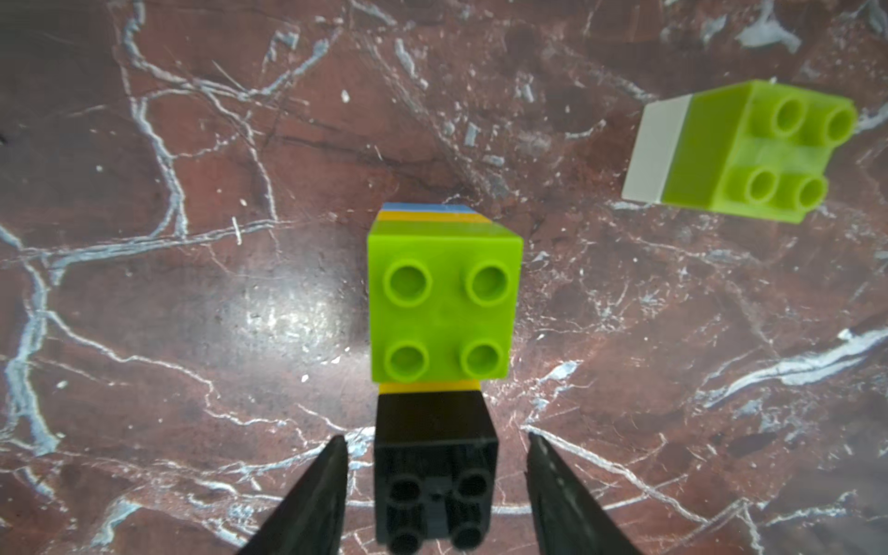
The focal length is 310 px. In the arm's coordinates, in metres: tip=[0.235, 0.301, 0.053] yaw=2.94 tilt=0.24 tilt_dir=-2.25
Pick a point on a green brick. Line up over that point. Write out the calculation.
Green brick: pixel (442, 268)
Where the gripper would land: (439, 450)
Gap right in the picture: about -0.003 m
Gap up in the picture: about 0.058 m
Picture right, in the arm's axes = (cos(yaw), sin(yaw)) = (cos(2.94), sin(2.94)) = (-0.980, 0.200)
Picture up, in the arm's axes = (-sin(yaw), cos(yaw)) = (-0.200, -0.980)
Move = gap right * picture right + gap up * picture up = -0.003 * (-0.980, 0.200) + 0.058 * (-0.200, -0.980) = (-0.009, -0.057) m
Target = tip + move = (0.235, 0.301) + (-0.009, -0.057) = (0.226, 0.244) m
Length of the move = sqrt((-0.009)^2 + (-0.057)^2) = 0.058 m
Lined up to begin with (within 0.02 m)? 0.058 >= 0.02, so no
